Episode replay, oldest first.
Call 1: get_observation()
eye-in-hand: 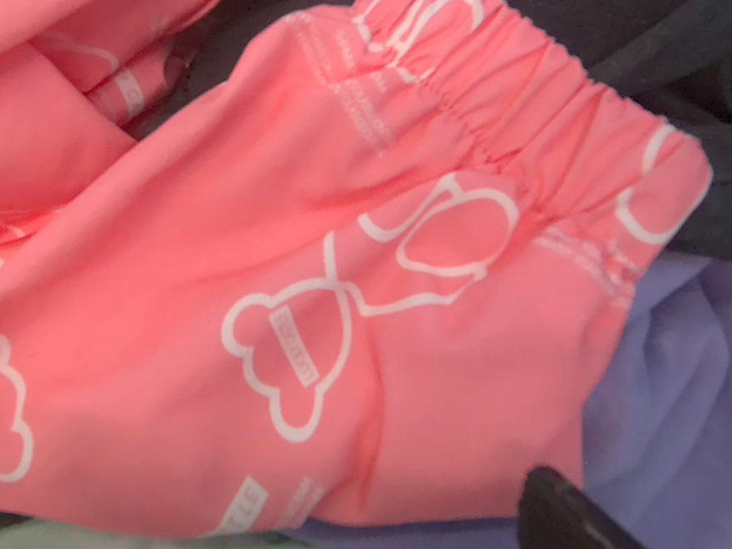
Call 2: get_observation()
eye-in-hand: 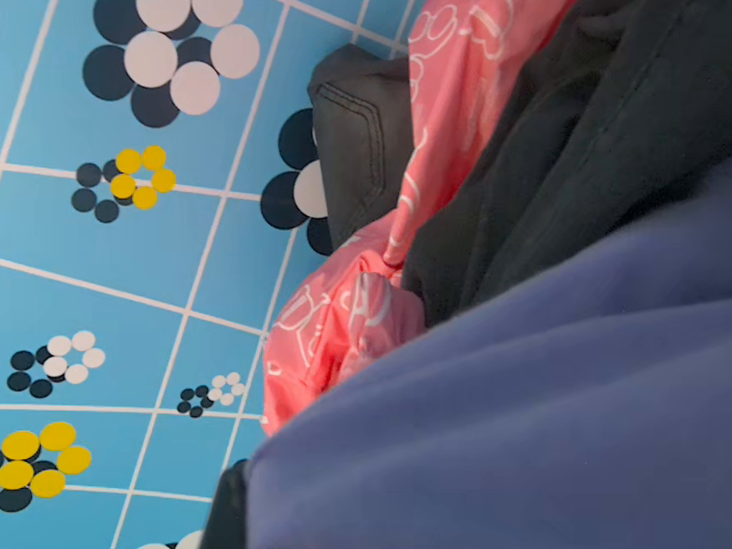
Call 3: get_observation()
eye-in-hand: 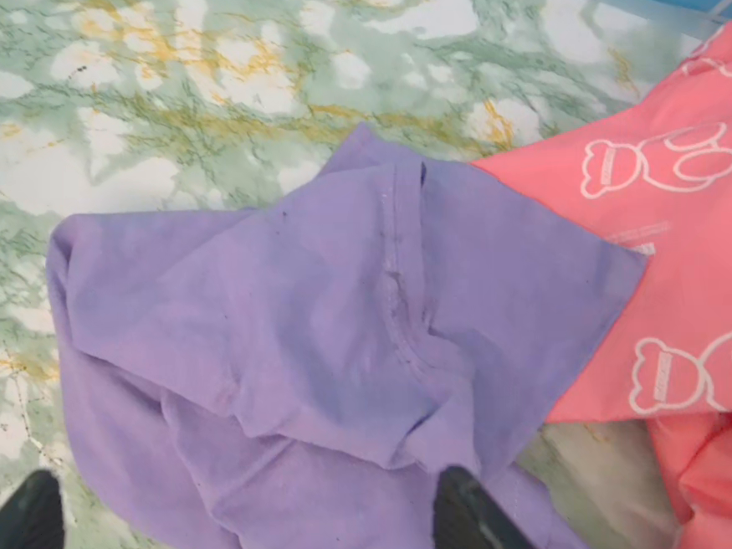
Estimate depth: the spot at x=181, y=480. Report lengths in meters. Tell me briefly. Depth: 0.307 metres.
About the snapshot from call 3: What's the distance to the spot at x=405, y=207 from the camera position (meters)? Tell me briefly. Maybe 0.316 metres.
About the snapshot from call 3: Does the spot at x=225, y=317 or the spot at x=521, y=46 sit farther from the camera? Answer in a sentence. The spot at x=521, y=46 is the farther one.
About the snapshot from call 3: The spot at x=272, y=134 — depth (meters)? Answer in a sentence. It's 0.394 metres away.
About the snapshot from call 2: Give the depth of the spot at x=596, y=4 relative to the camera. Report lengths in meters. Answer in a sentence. That's 0.261 metres.
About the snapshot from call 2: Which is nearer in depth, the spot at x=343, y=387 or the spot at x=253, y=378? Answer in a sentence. Pretty sure it's the spot at x=343, y=387.
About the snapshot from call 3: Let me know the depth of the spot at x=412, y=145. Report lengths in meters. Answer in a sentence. Its depth is about 0.400 metres.
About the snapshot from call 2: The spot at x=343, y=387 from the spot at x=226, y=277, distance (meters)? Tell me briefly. Approximately 0.431 metres.
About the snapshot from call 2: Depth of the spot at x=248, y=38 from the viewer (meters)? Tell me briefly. Roughly 0.425 metres from the viewpoint.
